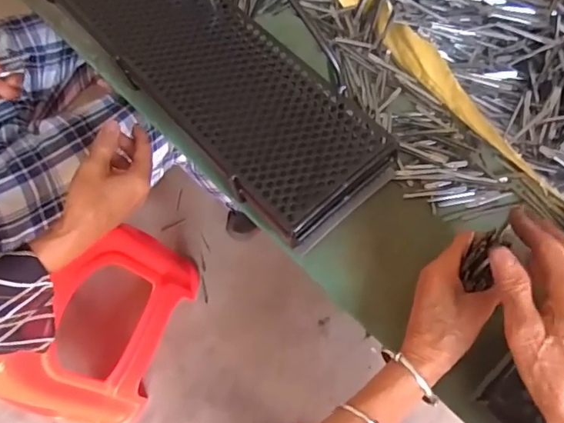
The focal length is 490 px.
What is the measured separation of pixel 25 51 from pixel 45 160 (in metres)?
0.255

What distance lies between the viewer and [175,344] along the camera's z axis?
109.7cm

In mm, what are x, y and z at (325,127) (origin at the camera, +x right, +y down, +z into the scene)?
(47, -87, 506)

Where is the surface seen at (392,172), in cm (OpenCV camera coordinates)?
(12.4, -4.2, 53.4)

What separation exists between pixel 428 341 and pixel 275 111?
0.901 ft

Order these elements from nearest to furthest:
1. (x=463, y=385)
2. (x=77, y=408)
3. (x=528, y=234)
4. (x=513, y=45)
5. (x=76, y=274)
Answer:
(x=528, y=234) < (x=463, y=385) < (x=513, y=45) < (x=76, y=274) < (x=77, y=408)

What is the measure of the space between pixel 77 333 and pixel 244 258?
0.398m

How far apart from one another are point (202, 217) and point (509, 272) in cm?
94.5

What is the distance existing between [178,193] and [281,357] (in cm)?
48.8

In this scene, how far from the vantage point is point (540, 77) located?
21.29 inches

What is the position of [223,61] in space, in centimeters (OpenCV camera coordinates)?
(-6.4, -16.5, 54.7)

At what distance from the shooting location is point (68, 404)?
0.910 m

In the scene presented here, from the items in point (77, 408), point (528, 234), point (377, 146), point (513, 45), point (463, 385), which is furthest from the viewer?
point (77, 408)

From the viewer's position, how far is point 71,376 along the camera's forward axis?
841 millimetres

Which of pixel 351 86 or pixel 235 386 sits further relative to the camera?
pixel 235 386

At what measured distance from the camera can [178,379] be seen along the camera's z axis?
107.0 cm

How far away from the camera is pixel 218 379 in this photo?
1.055 meters

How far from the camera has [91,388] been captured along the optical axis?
887mm

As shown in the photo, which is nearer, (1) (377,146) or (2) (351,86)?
(1) (377,146)

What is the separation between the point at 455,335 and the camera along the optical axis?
15.93 inches

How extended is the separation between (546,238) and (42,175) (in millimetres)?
570

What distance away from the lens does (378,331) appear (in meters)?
0.488
